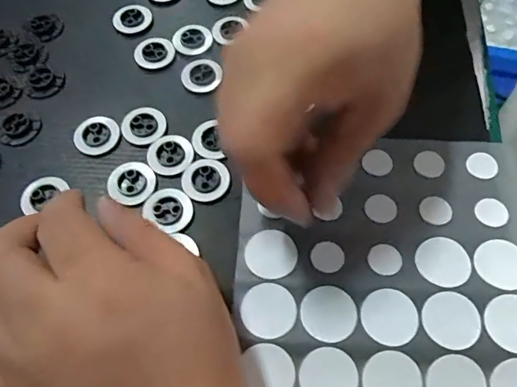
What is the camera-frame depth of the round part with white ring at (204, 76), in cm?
29.4
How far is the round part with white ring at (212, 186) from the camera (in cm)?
25.7
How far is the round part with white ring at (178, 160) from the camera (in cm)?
26.5
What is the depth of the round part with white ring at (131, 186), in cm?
25.9
